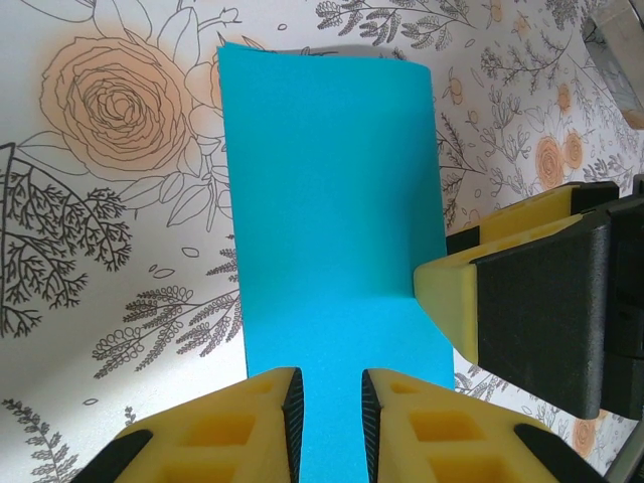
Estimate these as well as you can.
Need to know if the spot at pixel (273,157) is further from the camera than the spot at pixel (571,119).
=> no
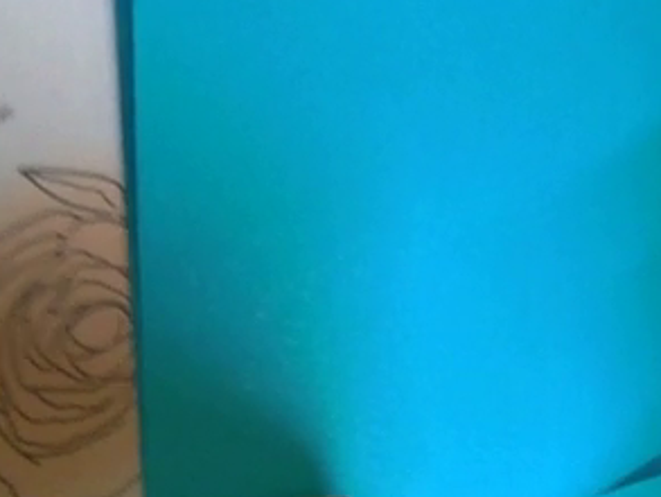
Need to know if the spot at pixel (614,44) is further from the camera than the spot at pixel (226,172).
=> yes
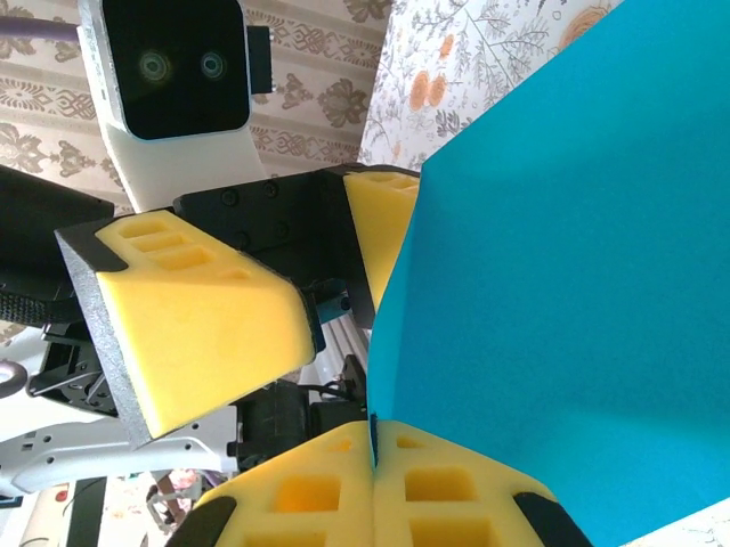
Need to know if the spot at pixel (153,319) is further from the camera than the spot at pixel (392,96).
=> no
